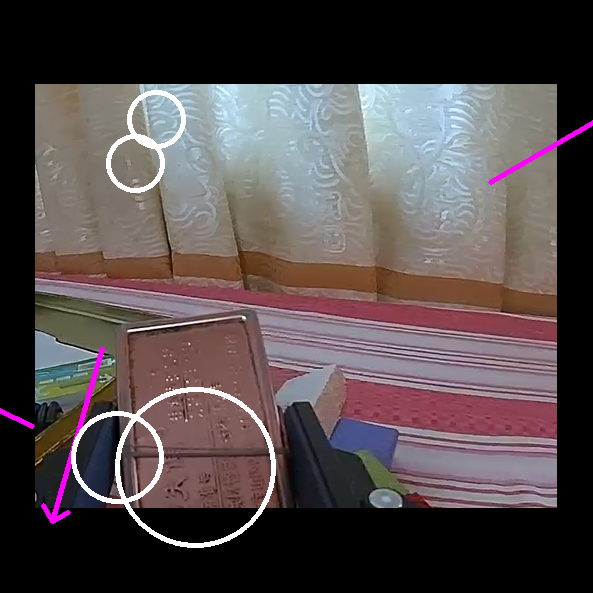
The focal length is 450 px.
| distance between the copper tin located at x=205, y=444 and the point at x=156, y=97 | 429 millimetres |
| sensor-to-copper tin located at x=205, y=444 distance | 104 millimetres |
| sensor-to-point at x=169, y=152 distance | 460 millimetres |
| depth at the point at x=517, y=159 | 427 millimetres |
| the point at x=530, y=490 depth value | 224 millimetres |
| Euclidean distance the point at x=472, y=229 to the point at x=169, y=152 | 340 millimetres |
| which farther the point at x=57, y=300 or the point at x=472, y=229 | the point at x=472, y=229 |
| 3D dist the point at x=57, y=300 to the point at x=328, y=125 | 307 millimetres |
